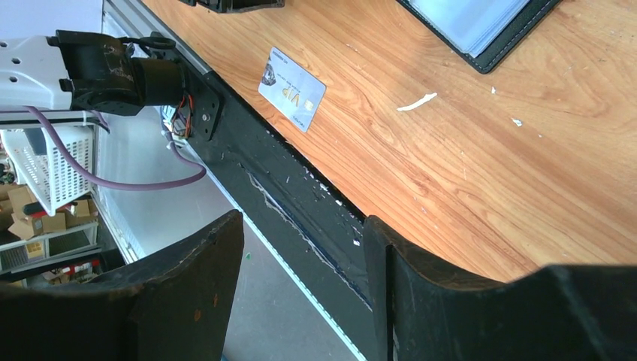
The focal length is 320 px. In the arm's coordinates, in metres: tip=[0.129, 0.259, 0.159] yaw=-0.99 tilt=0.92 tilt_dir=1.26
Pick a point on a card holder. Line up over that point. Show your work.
Card holder: at (485, 62)
Where the gripper would land: (425, 172)
Gap right in the image ≈ 0.039 m
Gap up in the image ≈ 0.080 m
Image right, in the arm's axes = (cos(yaw), sin(yaw)) = (cos(-0.99), sin(-0.99)) = (0.549, -0.836)
Image up, in the arm's axes = (-sin(yaw), cos(yaw)) = (0.836, 0.549)
Move = gap right · image right + gap up · image up = 0.039 · (0.549, -0.836) + 0.080 · (0.836, 0.549) = (0.088, 0.011) m
Target = tip + move = (0.129, 0.259) + (0.088, 0.011) = (0.217, 0.270) m
Length of the move = √(0.088² + 0.011²) = 0.089 m
Lined up already (within 0.02 m)? 0.089 ≥ 0.02, so no
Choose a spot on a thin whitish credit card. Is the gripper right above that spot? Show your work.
Thin whitish credit card: at (291, 88)
Where the gripper would land: (425, 172)
Gap right in the image ≈ -0.146 m
Gap up in the image ≈ 0.072 m
Image right, in the arm's axes = (cos(yaw), sin(yaw)) = (cos(-0.99), sin(-0.99)) = (0.549, -0.836)
Image up, in the arm's axes = (-sin(yaw), cos(yaw)) = (0.836, 0.549)
Move = gap right · image right + gap up · image up = -0.146 · (0.549, -0.836) + 0.072 · (0.836, 0.549) = (-0.020, 0.162) m
Target = tip + move = (0.129, 0.259) + (-0.020, 0.162) = (0.109, 0.421) m
Length of the move = √((-0.020)² + 0.162²) = 0.163 m
Lined up (within 0.02 m)? 0.163 ≥ 0.02, so no
